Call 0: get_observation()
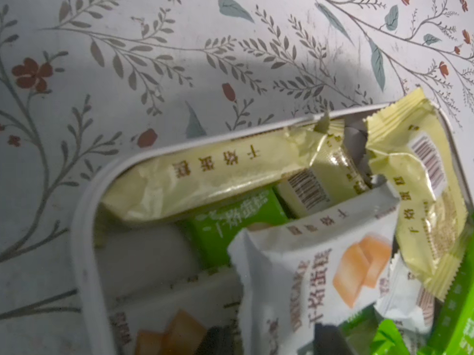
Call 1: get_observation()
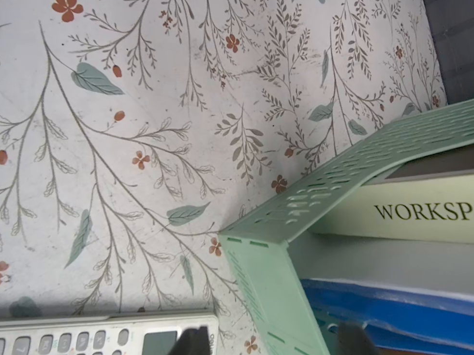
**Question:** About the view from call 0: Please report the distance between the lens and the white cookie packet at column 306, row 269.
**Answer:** 0.105 m

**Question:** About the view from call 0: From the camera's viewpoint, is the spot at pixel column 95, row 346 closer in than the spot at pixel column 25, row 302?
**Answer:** Yes

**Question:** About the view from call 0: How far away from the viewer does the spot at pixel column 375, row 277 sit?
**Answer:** 0.128 m

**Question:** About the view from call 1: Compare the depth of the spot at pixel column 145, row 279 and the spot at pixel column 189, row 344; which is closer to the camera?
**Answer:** The spot at pixel column 189, row 344

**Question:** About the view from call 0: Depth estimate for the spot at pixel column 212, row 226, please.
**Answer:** 0.142 m

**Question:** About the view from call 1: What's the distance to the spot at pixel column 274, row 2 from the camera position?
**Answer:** 0.315 m

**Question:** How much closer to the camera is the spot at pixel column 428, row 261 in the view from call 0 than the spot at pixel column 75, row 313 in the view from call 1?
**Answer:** 0.077 m

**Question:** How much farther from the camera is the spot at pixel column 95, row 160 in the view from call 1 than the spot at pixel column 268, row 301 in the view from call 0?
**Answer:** 0.133 m

